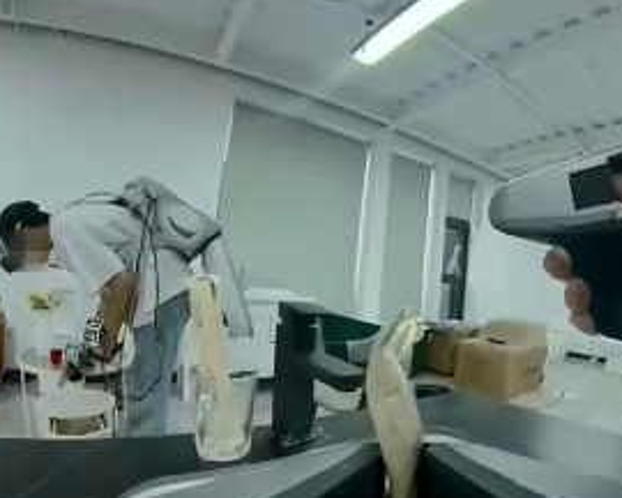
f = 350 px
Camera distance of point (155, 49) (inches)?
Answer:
110.6
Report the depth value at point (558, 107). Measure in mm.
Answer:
2775
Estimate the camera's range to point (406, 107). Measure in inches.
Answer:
134.5
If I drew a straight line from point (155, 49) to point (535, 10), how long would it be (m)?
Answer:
2.960
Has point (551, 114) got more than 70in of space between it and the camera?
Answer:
yes
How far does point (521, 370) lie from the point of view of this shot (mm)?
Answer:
2579
